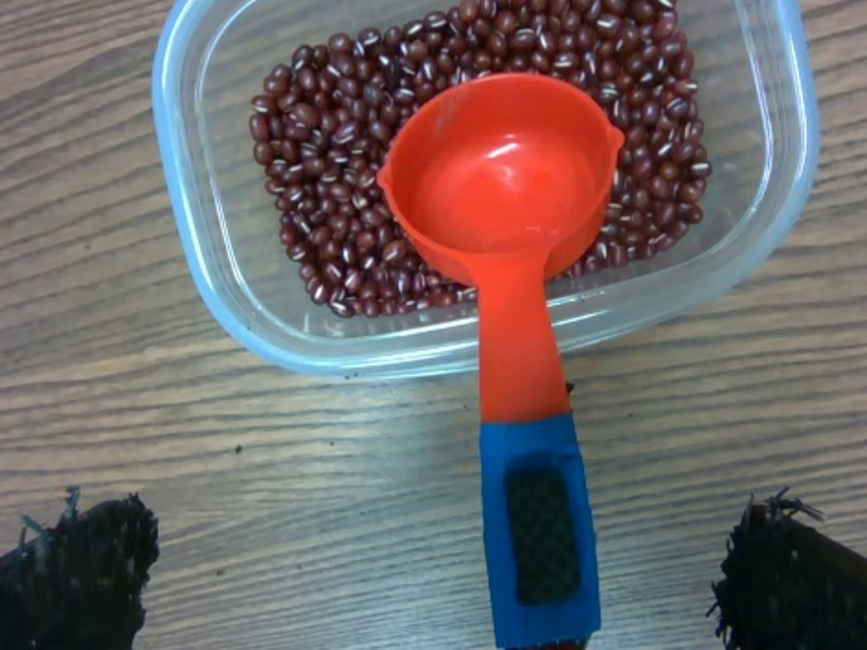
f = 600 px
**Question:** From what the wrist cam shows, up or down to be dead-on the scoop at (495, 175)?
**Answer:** Up

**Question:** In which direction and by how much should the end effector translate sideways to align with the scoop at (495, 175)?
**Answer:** 1.4 cm right

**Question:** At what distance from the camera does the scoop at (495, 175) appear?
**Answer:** Roughly 18.5 cm

